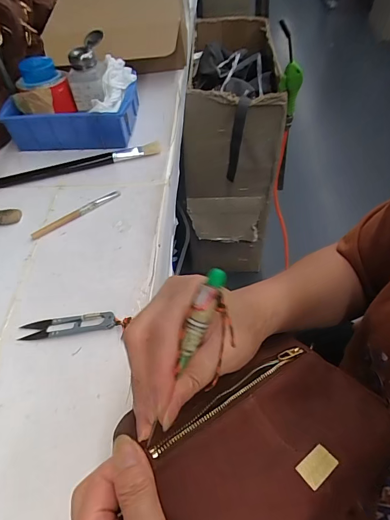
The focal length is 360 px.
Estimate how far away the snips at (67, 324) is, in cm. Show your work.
Edge pixels: (19, 337), (129, 322)
Real size across the view ≈ 11.7 cm
Size in pixels = √((129 − 19)² + (337 − 322)²) = 111 px
Distance from the camera = focal length × real size / size in pixels = 360 × 11.7 / 111 = 37.9 cm
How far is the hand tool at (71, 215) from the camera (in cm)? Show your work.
Edge pixels: (31, 238), (119, 192)
Real size across the view ≈ 13.3 cm
Size in pixels = √((119 − 31)² + (238 − 192)²) = 99 px
Distance from the camera = focal length × real size / size in pixels = 360 × 13.3 / 99 = 48.4 cm
